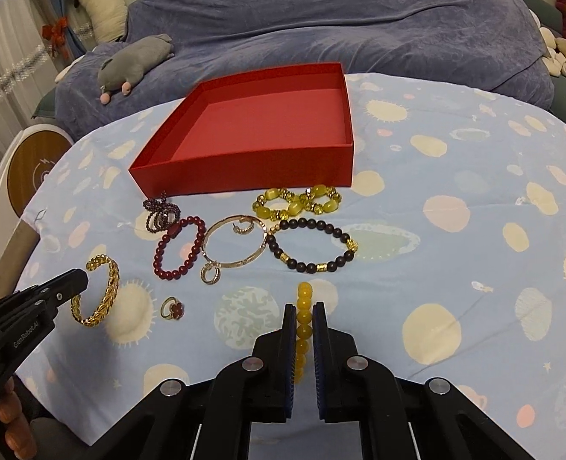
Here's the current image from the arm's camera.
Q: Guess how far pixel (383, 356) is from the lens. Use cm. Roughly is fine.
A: 15 cm.
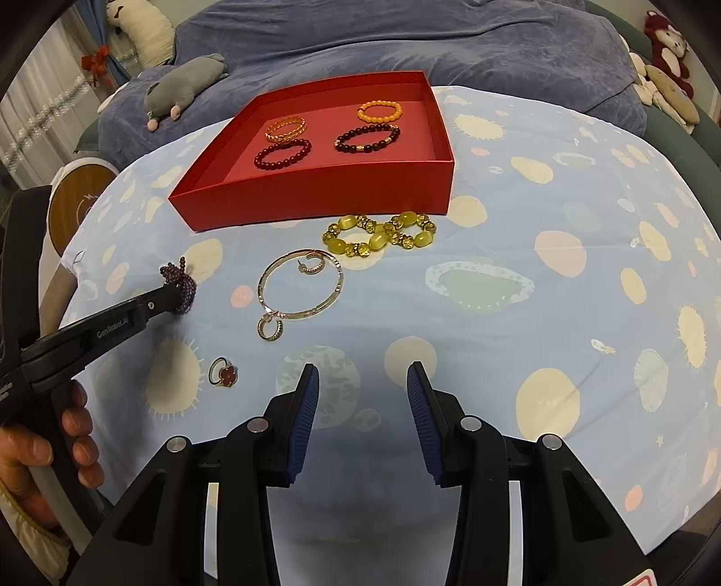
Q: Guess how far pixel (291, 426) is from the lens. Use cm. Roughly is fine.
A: 8 cm.
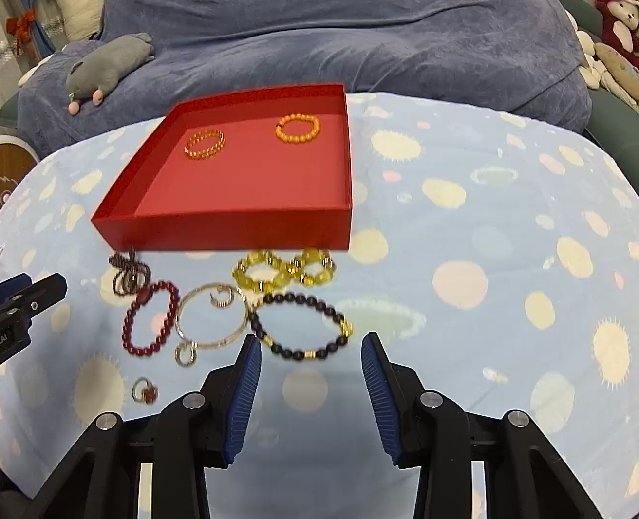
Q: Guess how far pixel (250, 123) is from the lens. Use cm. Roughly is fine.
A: 39 cm.
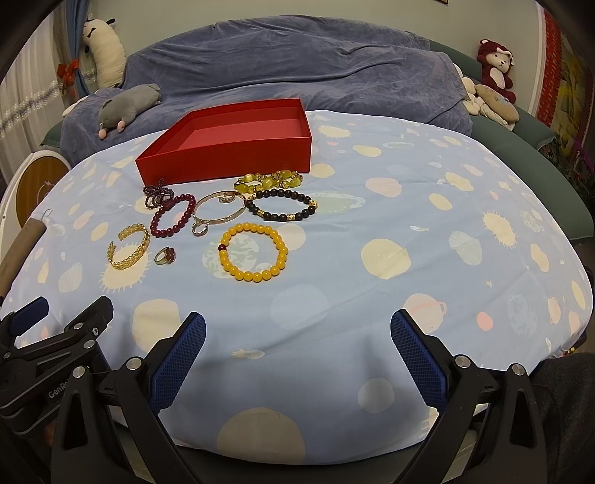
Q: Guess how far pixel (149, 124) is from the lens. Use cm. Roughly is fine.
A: 78 cm.
